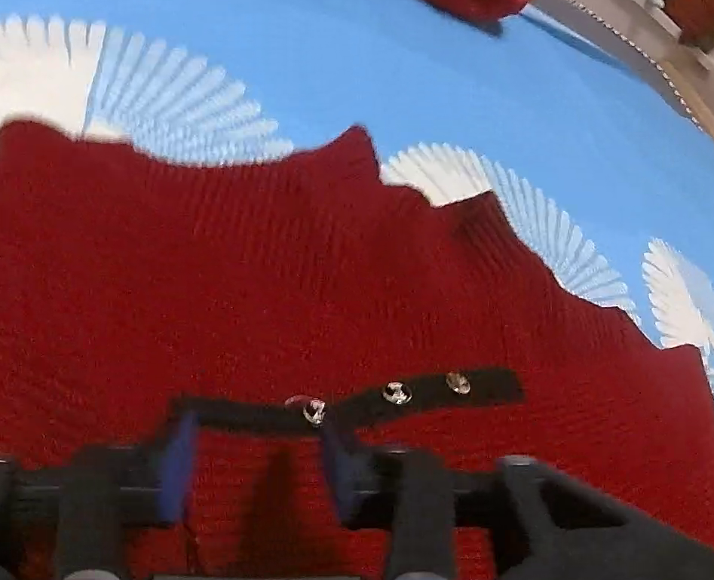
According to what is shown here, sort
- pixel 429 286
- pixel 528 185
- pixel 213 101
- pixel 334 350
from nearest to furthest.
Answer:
pixel 334 350, pixel 429 286, pixel 213 101, pixel 528 185

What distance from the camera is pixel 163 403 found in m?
0.17

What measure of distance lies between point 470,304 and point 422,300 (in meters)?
0.04

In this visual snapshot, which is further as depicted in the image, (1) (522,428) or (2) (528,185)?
(2) (528,185)

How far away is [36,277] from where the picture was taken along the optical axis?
0.17m

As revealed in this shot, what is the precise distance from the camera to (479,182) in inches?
16.88

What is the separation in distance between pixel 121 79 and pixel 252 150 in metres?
0.09

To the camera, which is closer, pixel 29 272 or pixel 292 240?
pixel 29 272

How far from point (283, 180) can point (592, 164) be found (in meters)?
0.45

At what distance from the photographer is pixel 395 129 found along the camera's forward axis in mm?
408

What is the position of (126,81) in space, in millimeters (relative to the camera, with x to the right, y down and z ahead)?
(-132, -124, 295)

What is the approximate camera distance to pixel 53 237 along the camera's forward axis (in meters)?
0.18

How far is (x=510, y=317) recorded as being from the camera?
0.31 m

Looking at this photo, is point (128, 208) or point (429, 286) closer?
point (128, 208)

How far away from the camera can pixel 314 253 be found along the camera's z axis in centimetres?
24.9

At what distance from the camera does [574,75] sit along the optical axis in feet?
2.50

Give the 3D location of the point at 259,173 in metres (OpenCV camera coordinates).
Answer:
(-0.047, -0.057, 0.268)

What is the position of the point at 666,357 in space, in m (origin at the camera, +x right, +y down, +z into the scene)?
(0.225, 0.048, 0.361)

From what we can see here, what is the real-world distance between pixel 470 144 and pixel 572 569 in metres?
0.43

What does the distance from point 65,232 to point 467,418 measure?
0.594ft

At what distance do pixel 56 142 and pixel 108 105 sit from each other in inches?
3.68

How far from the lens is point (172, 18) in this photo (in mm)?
352

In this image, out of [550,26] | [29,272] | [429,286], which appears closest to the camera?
[29,272]
